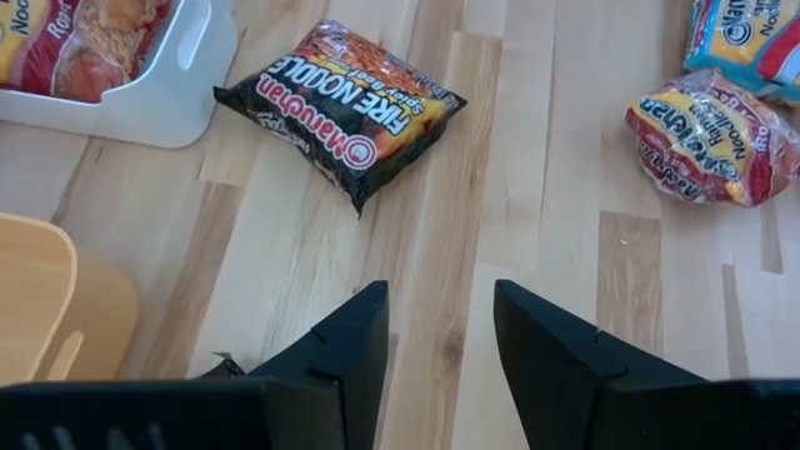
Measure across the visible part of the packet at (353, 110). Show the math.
Physical size ≈ 11.5 cm
Edges: (286, 57), (415, 159)
Size in pixels = √((415 − 286)² + (159 − 57)²) = 164 px
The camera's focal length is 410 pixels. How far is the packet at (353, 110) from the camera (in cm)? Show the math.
Distance = focal length × physical size / size in pixels = 410 × 11.5 / 164 = 28.8 cm
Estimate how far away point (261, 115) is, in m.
0.291
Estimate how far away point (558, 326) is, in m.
0.077
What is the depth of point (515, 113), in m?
0.329
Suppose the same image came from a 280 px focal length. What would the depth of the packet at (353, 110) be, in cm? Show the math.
Distance = focal length × physical size / size in pixels = 280 × 11.5 / 164 = 19.6 cm
